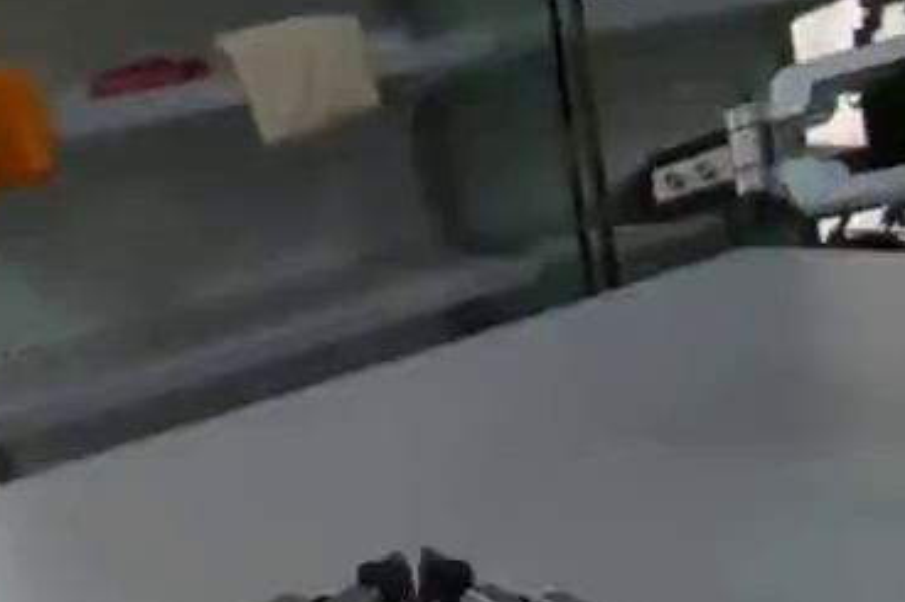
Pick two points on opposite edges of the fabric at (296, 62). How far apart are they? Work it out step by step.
Physical size ≈ 15.4 cm
Edges: (286, 20), (313, 130)
Size in the image = √((313 - 286)² + (130 - 20)²) = 113 px
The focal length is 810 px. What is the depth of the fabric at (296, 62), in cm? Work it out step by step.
Depth = focal length · physical size / size in the image = 810 · 15.4 / 113 = 110.4 cm
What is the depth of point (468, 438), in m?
0.477
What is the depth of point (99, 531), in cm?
45.6
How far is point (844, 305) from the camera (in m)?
0.567
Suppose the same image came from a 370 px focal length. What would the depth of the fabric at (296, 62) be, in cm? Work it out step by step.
Depth = focal length · physical size / size in the image = 370 · 15.4 / 113 = 50.4 cm
